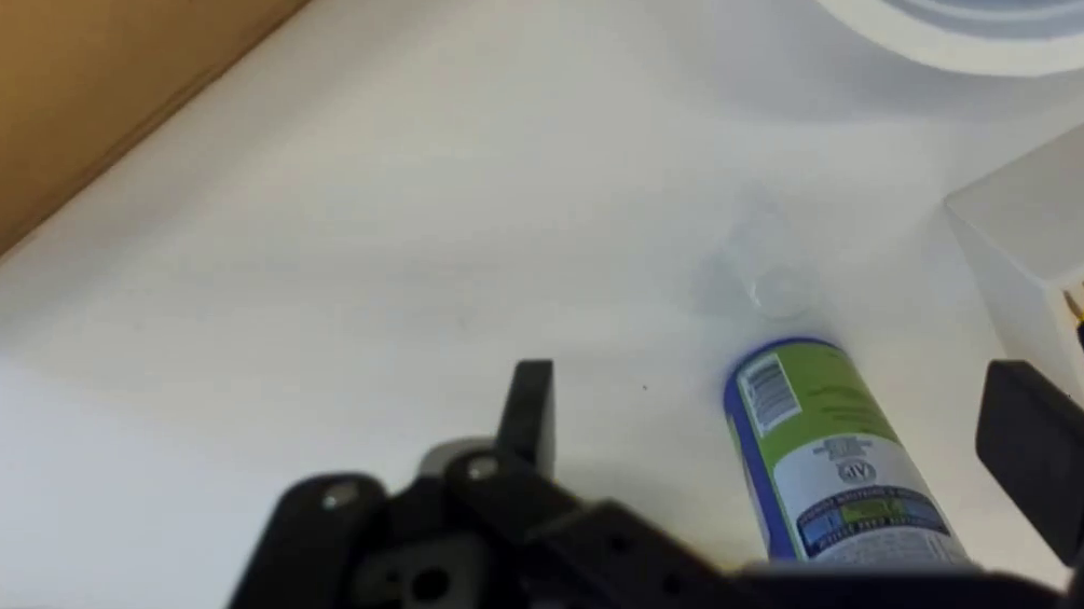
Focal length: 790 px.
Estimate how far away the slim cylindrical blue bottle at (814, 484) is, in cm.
23.9
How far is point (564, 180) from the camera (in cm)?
25.2
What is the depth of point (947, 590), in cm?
9.2
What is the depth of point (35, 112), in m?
0.23
